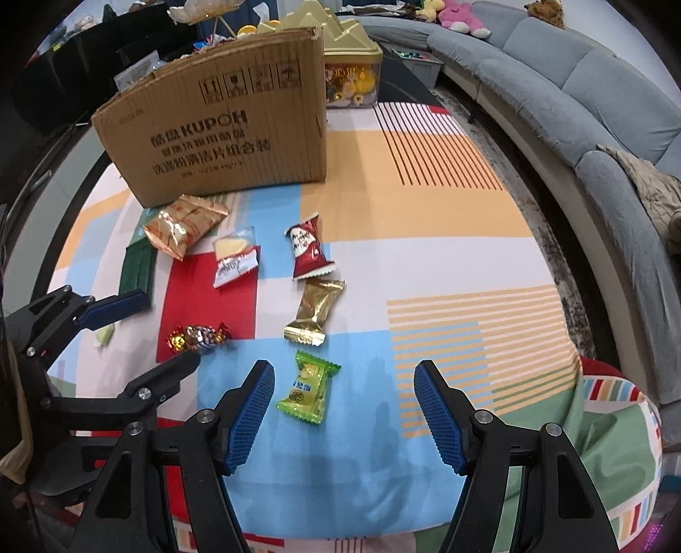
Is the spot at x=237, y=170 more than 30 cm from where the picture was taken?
no
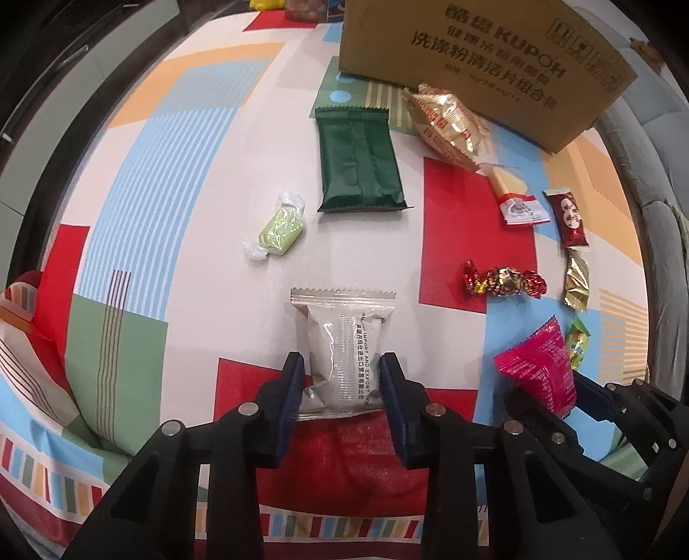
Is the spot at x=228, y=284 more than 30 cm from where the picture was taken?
no
